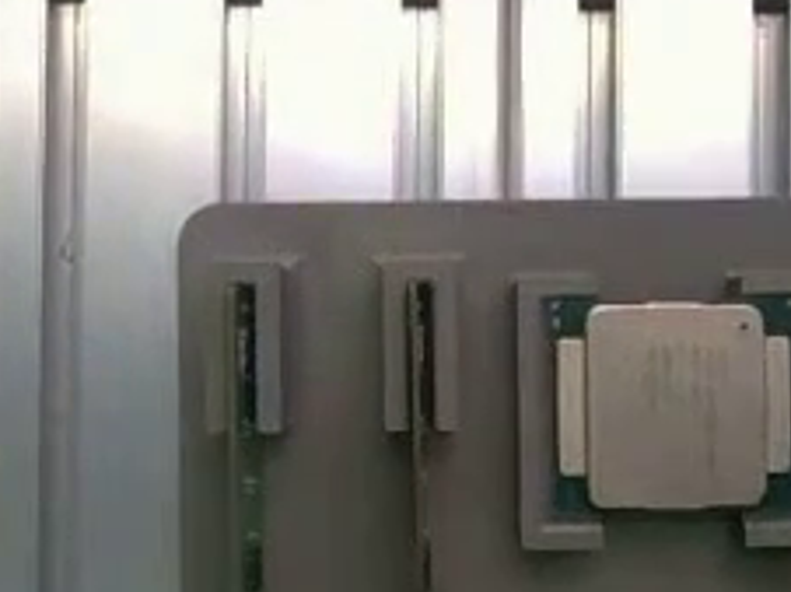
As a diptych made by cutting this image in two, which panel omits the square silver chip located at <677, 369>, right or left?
left
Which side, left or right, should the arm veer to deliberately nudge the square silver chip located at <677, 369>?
right
